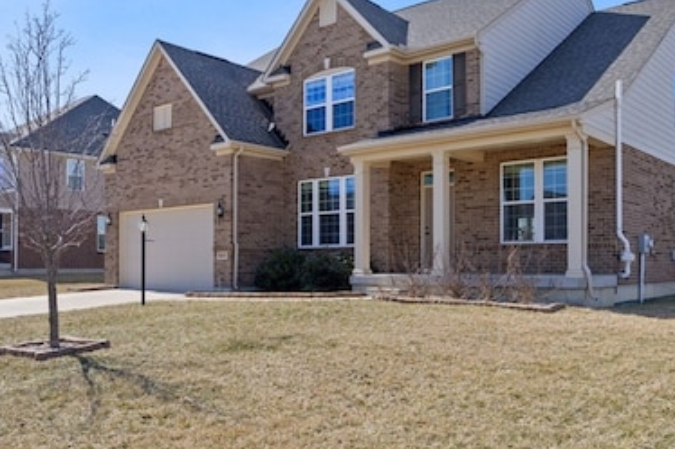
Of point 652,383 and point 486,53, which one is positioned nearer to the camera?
point 652,383

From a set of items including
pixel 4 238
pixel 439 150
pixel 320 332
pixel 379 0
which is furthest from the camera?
pixel 4 238

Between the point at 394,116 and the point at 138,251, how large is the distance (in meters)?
9.23

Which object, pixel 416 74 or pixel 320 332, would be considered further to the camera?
pixel 416 74

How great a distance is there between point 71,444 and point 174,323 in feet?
16.8

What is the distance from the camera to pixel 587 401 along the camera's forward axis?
5915 mm

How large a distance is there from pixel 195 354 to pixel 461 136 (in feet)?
24.7

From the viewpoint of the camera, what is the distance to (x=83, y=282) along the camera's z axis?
2522cm

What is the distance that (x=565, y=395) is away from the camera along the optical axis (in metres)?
6.07

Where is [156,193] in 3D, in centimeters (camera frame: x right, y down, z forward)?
(-537, -90, 2037)

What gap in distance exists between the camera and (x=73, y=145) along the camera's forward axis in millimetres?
12372

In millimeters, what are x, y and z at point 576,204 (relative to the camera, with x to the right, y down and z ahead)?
(4387, -362, 12322)

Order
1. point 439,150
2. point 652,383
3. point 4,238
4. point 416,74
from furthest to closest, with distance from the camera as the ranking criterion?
point 4,238 > point 416,74 > point 439,150 > point 652,383

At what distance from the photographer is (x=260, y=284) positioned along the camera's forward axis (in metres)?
18.0

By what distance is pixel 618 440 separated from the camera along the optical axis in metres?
5.07

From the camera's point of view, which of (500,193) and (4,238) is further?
(4,238)

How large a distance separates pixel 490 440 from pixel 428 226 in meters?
12.0

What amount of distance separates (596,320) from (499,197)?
19.9 feet

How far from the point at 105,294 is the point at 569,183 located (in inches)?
471

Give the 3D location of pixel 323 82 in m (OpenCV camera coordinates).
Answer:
(-0.35, -3.87, 18.66)

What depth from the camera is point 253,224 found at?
61.1 ft

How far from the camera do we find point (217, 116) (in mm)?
18887

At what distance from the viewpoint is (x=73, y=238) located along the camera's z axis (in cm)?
1092
